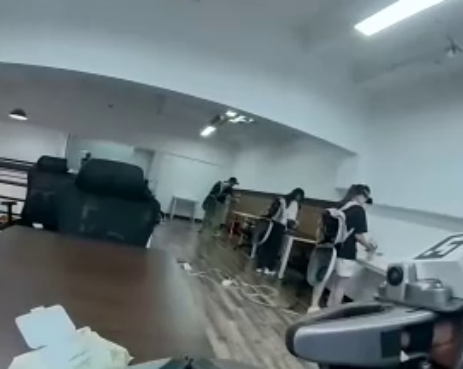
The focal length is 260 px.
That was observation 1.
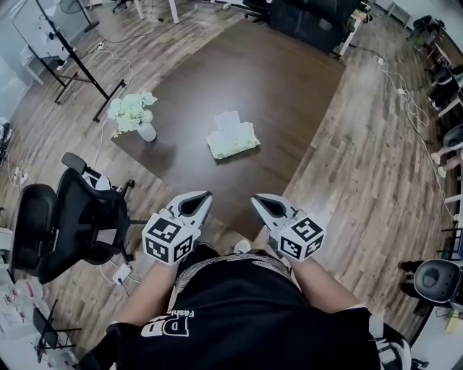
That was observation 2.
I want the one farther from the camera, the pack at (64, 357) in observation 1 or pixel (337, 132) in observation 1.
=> pixel (337, 132) in observation 1
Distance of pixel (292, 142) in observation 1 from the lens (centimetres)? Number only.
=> 542
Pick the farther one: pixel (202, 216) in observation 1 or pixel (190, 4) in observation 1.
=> pixel (202, 216) in observation 1
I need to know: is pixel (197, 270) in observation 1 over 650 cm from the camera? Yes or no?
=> No
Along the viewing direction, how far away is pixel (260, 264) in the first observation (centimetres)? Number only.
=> 423
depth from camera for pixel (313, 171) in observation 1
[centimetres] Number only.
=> 473
